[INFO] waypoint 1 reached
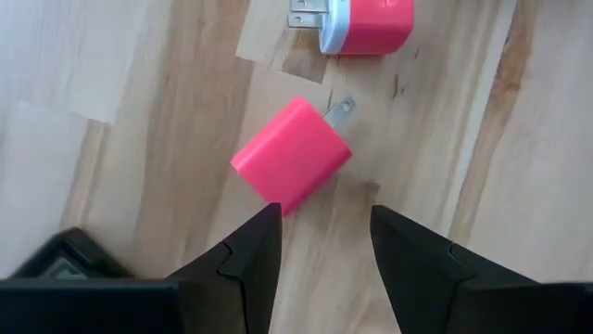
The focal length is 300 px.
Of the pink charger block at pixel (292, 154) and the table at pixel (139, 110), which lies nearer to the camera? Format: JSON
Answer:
{"value": "pink charger block"}
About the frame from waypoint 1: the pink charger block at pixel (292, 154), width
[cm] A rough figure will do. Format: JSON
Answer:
{"value_cm": 4}
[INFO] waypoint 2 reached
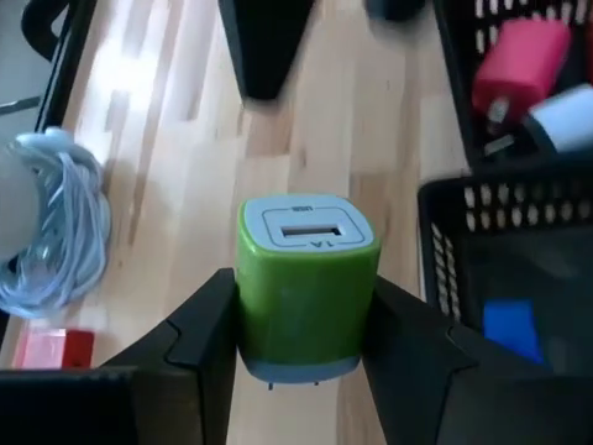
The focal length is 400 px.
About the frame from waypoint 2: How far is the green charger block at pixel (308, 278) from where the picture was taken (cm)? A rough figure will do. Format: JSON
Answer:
{"value_cm": 8}
